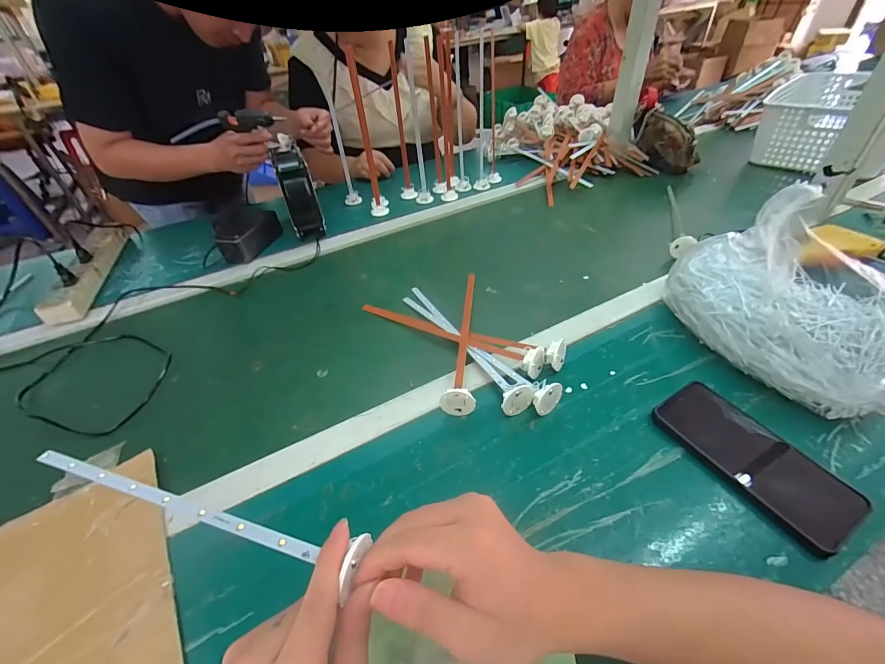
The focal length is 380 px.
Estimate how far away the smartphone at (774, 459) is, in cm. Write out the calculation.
Edge pixels: (675, 392), (851, 535)
Actual size parallel to the image plane ≈ 21.6 cm
Size in the image = sqrt((851 - 675)^2 + (535 - 392)^2) = 227 px
Depth = focal length * actual size / size in the image = 380 * 21.6 / 227 = 36.2 cm
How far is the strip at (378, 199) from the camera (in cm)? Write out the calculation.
Edge pixels: (351, 48), (379, 216)
Actual size parallel to the image plane ≈ 33.8 cm
Size in the image = sqrt((379 - 351)^2 + (216 - 48)^2) = 170 px
Depth = focal length * actual size / size in the image = 380 * 33.8 / 170 = 75.6 cm
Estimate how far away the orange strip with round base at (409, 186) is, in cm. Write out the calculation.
Edge pixels: (395, 39), (408, 200)
Actual size parallel to the image plane ≈ 34.3 cm
Size in the image = sqrt((408 - 395)^2 + (200 - 39)^2) = 162 px
Depth = focal length * actual size / size in the image = 380 * 34.3 / 162 = 80.5 cm
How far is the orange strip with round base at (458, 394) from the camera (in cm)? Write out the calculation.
Edge pixels: (468, 275), (468, 415)
Actual size parallel to the image plane ≈ 18.9 cm
Size in the image = 415 - 275 = 140 px
Depth = focal length * actual size / size in the image = 380 * 18.9 / 140 = 51.3 cm
